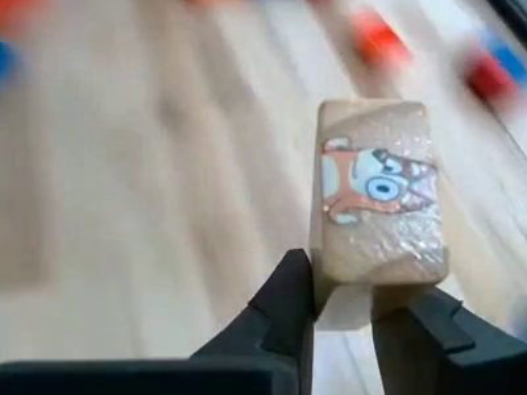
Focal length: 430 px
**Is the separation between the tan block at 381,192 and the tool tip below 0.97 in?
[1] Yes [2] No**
2

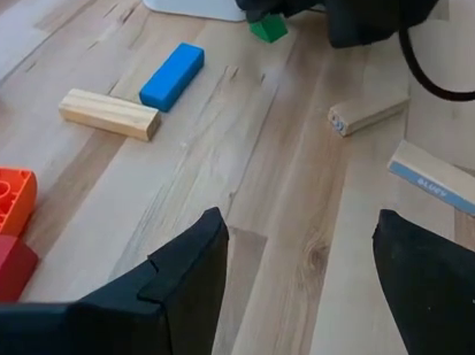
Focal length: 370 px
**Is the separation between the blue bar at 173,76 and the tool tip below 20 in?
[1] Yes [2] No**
1

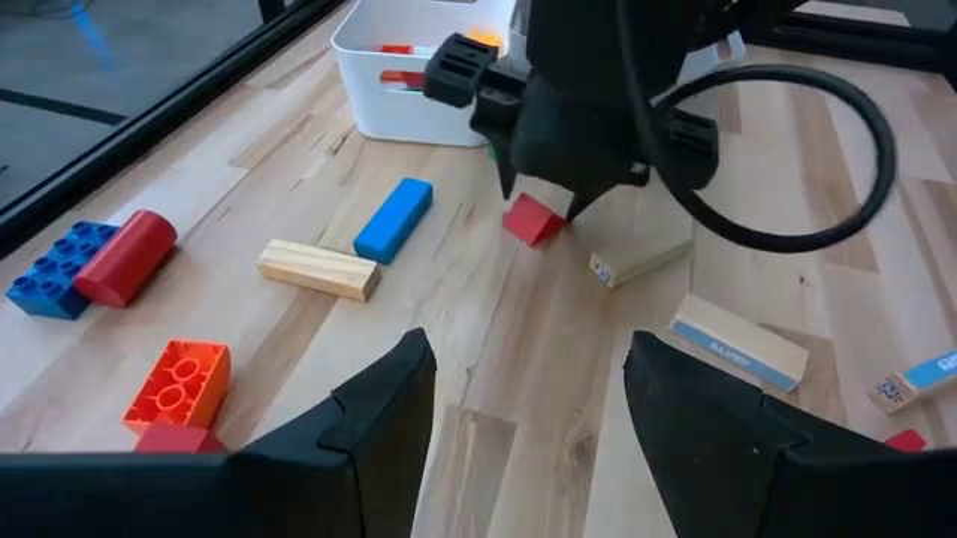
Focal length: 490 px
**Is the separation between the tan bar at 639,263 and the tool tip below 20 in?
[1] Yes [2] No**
1

